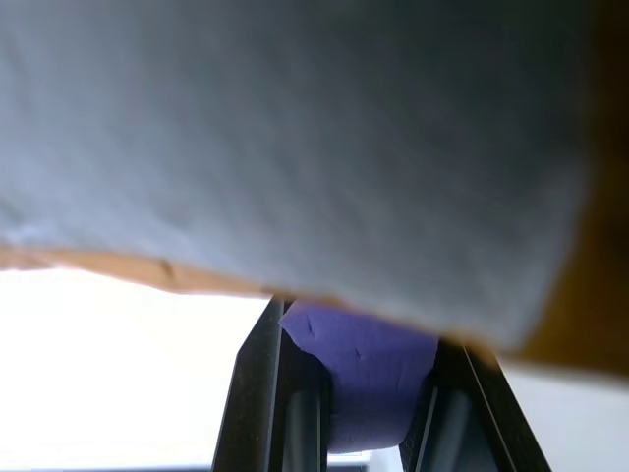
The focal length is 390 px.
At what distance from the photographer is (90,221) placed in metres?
0.06

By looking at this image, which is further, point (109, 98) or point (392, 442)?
point (392, 442)

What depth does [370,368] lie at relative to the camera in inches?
2.62

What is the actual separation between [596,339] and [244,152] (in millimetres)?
65

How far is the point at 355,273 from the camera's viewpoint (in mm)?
63

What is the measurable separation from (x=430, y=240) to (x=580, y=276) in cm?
2.5

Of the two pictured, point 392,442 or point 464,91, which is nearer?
point 464,91

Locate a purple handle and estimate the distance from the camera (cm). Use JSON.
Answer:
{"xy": [369, 369], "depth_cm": 6.7}

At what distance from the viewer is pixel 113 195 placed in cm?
6.1

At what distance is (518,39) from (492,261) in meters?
0.03

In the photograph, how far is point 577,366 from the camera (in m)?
0.07

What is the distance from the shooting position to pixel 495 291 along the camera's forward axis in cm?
6.4

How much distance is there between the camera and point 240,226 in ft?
0.20

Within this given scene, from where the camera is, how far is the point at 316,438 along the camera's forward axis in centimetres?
6.5

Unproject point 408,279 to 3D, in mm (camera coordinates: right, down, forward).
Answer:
(15, 7, 63)

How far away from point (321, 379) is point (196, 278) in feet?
0.10

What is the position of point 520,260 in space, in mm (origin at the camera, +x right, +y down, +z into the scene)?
(33, 4, 62)
